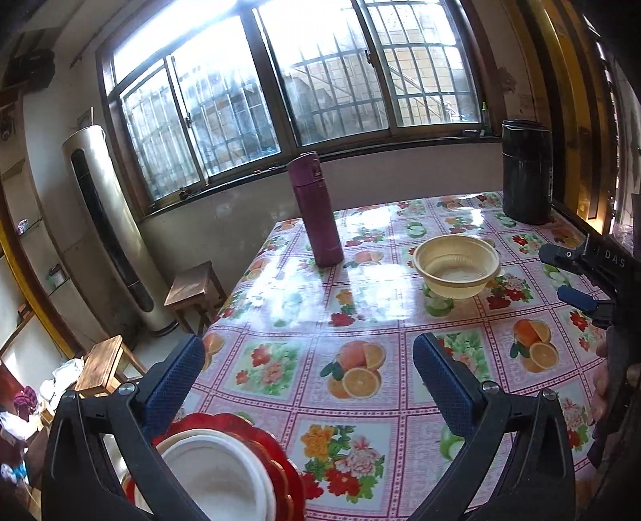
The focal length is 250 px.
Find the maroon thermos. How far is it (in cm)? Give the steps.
Pixel: (317, 209)
Edge pixels: (300, 214), (331, 206)
Apparent size = √((331 - 300)² + (214 - 206)²) = 32 px
Actual size ≈ 6.2 cm
Depth = focal length × actual size / apparent size = 250 × 6.2 / 32 = 48.4 cm
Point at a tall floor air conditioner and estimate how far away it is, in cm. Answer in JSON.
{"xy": [116, 229], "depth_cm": 133.6}
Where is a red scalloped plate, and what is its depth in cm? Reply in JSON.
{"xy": [277, 453], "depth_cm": 17.0}
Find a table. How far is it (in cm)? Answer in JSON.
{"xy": [361, 305], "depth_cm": 38.0}
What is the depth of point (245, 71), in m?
1.15
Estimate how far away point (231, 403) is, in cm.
27.6
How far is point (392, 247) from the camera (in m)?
0.50
